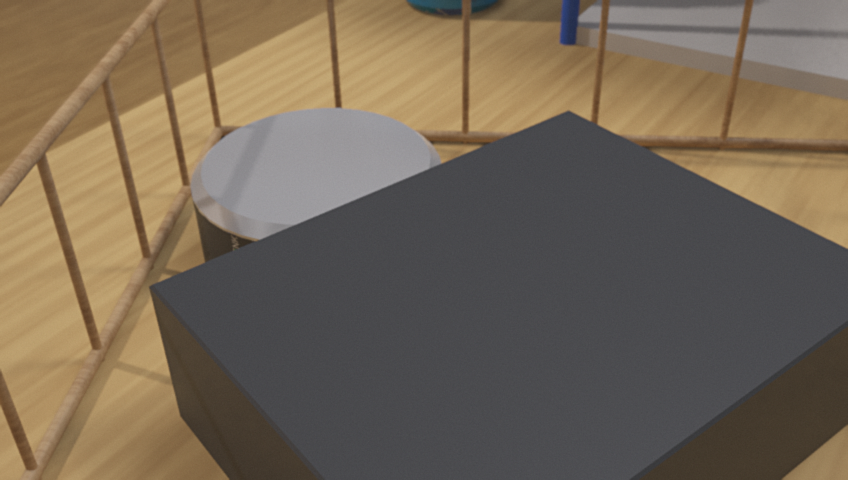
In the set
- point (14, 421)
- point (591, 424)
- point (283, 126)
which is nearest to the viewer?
point (591, 424)

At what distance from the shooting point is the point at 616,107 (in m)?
0.416

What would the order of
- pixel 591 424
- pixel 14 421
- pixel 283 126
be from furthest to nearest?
pixel 283 126
pixel 14 421
pixel 591 424

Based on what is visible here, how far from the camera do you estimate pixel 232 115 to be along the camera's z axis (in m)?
0.416

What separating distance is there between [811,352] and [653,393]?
4.1cm

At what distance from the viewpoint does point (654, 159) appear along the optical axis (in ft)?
0.928

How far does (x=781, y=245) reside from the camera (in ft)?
0.805

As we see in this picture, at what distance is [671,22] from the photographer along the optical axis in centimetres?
47.0

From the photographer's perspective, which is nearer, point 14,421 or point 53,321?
point 14,421

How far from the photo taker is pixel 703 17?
1.556 feet

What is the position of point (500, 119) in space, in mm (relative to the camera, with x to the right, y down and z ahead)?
(34, -53, 408)

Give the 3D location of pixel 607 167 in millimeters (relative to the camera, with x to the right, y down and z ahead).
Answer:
(55, -22, 279)

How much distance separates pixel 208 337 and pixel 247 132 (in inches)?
5.00

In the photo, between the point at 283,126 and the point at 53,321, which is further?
the point at 283,126

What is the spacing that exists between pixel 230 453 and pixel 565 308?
0.092 m

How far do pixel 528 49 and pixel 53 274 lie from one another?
25.8 centimetres

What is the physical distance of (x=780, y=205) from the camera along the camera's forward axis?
34.8 centimetres

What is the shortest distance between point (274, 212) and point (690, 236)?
0.408 ft

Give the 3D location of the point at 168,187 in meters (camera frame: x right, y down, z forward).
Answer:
(-0.101, -0.021, 0.367)

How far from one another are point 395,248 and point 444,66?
225 mm

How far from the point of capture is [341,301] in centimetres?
23.0

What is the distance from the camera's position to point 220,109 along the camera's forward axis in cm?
42.1
